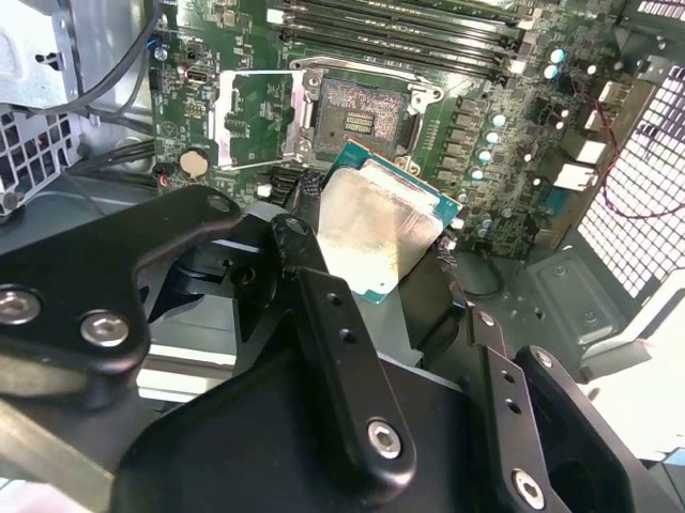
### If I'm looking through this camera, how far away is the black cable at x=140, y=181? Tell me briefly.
About 33.9 centimeters.

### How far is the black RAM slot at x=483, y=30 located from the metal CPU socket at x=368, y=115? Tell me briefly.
Approximately 8.6 centimeters.

